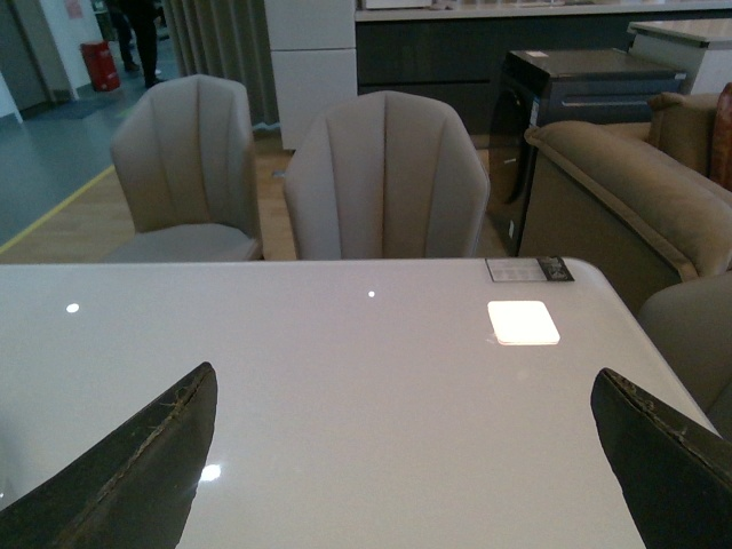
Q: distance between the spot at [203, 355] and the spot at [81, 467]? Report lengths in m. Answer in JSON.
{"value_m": 0.594}

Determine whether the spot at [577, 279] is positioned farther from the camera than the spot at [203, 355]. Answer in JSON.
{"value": true}

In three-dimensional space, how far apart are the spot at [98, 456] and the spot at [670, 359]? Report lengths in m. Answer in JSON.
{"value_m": 0.750}

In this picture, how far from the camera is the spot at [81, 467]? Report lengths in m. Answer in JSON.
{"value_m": 0.068}

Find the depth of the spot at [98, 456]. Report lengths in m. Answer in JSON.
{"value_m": 0.070}

